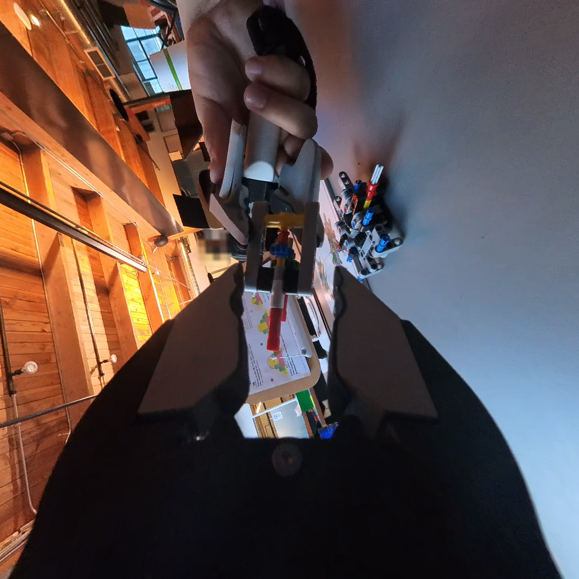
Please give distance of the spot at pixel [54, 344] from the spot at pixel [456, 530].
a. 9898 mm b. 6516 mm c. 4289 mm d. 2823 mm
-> c. 4289 mm
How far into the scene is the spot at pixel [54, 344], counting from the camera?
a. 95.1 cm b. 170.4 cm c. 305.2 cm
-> c. 305.2 cm
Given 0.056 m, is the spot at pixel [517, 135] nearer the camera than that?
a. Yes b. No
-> b. No
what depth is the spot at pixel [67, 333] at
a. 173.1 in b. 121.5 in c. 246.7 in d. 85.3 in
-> b. 121.5 in
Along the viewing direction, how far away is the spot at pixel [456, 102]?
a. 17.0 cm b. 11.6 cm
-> b. 11.6 cm
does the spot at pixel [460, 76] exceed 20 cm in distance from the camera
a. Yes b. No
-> b. No
